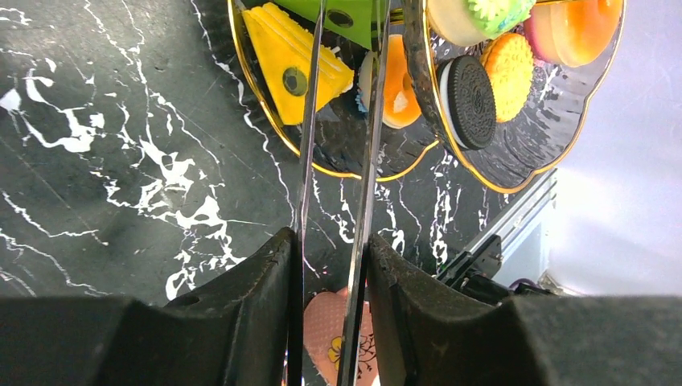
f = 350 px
Prompt: the depth at pixel (260,68)?
a) 229 mm
b) 443 mm
c) 856 mm
d) 1656 mm
Response: a) 229 mm

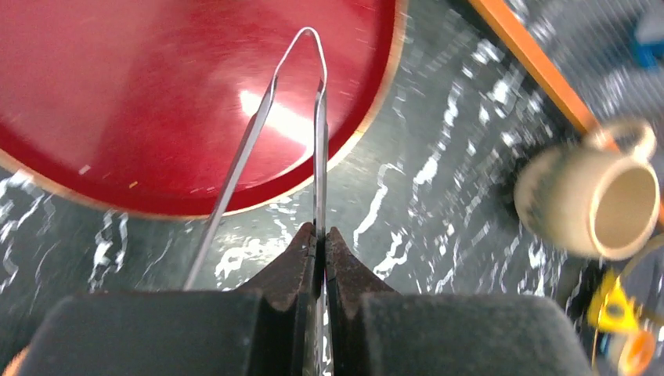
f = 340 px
Prompt: the depth at pixel (152,18)?
a) 223 mm
b) 994 mm
c) 105 mm
d) 471 mm
Response: a) 223 mm

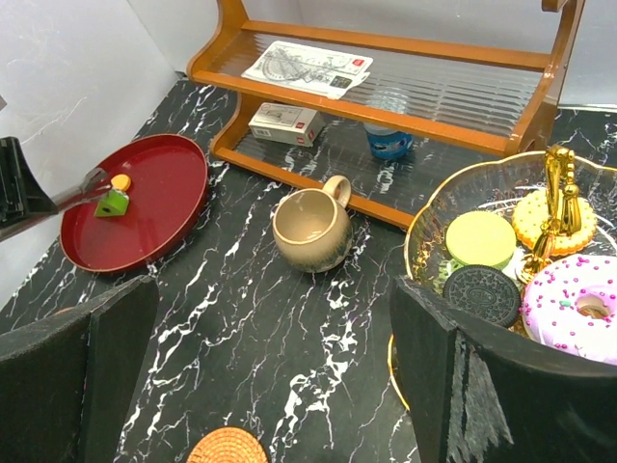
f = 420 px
Prompt: the depth at pixel (583,163)?
a) 568 mm
b) 2327 mm
c) 281 mm
d) 1150 mm
Response: c) 281 mm

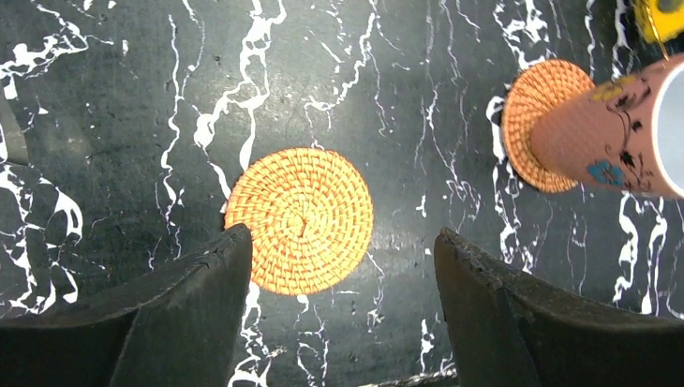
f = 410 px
Prompt: the depth at pixel (620,103)?
a) 135 mm
b) 236 mm
Response: b) 236 mm

